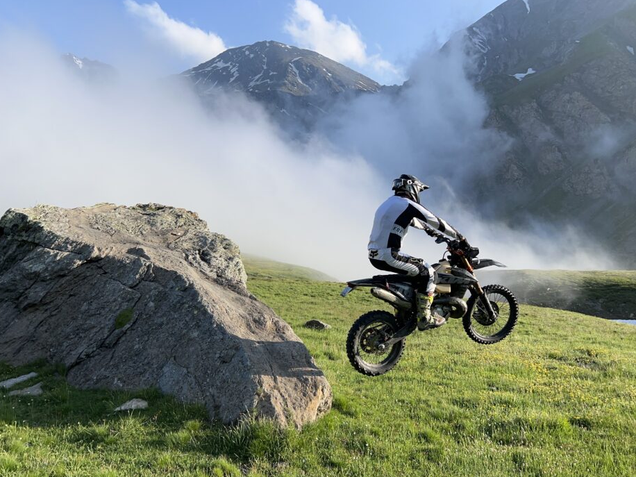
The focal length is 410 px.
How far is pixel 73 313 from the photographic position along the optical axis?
14.1m

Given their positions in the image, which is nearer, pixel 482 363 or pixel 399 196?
pixel 399 196

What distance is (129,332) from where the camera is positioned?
12853mm

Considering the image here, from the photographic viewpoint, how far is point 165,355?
1185 cm

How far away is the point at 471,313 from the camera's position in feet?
46.6

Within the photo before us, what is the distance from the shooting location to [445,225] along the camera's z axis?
40.7 feet

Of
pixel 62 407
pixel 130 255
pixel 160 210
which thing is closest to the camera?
pixel 62 407

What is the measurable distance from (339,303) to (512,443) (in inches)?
1403

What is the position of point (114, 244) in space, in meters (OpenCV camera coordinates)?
(-8.03, 0.23, 16.15)

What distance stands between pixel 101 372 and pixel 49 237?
672 cm

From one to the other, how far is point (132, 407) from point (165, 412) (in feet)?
3.13

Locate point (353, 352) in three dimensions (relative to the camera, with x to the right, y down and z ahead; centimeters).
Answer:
(100, 321, 1167)

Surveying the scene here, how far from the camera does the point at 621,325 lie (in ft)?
130

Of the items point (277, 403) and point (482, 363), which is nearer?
point (277, 403)

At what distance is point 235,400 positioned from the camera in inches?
387

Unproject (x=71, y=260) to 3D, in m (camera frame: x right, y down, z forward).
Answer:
(-9.16, 0.83, 15.10)

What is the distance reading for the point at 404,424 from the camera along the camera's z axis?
10334mm

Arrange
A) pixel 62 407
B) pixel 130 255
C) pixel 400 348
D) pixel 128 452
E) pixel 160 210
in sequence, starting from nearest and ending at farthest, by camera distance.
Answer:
1. pixel 128 452
2. pixel 62 407
3. pixel 400 348
4. pixel 130 255
5. pixel 160 210

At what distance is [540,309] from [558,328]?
16383mm

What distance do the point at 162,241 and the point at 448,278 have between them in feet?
38.9

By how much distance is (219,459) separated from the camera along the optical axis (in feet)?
26.5

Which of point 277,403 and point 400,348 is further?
point 400,348

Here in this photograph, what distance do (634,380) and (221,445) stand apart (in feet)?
47.9
